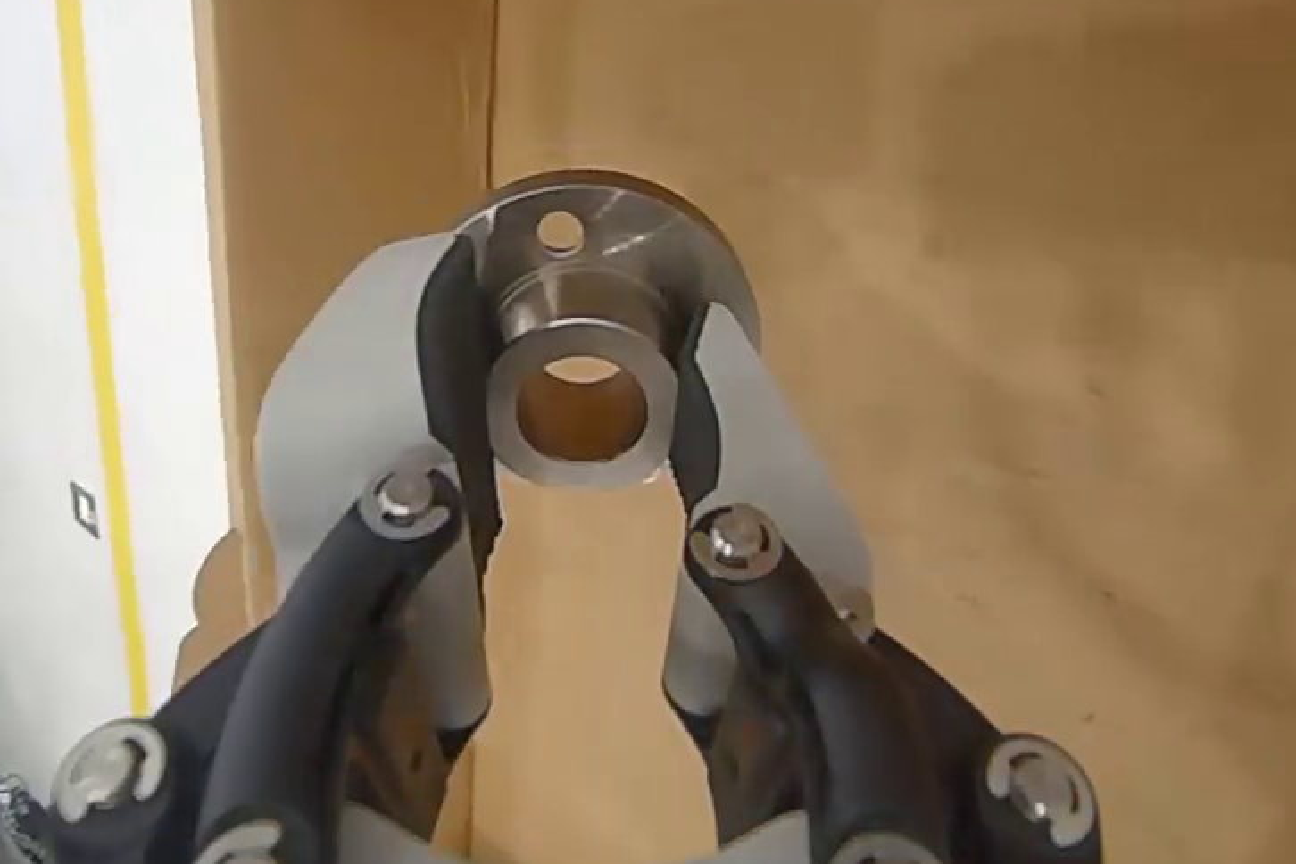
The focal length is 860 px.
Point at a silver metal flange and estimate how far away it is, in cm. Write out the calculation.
Pixel: (595, 268)
Opposite edges: (593, 172), (640, 481)
Size in the image = √((640 - 593)² + (481 - 172)²) = 313 px
Real size ≈ 4.5 cm
Distance = focal length · real size / size in the image = 860 · 4.5 / 313 = 12.4 cm
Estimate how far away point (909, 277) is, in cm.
15.6
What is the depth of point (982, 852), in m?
0.07
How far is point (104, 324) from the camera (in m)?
1.82
